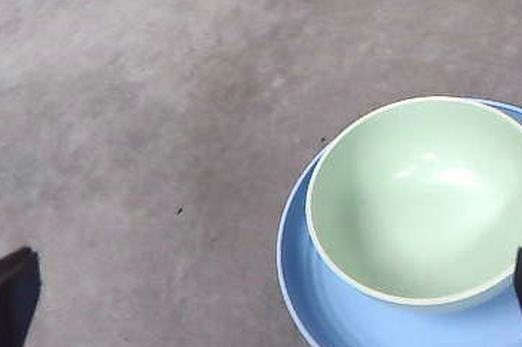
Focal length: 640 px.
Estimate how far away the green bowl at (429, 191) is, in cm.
38.8
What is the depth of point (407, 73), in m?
0.50
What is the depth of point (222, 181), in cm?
49.4
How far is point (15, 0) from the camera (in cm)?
78.5
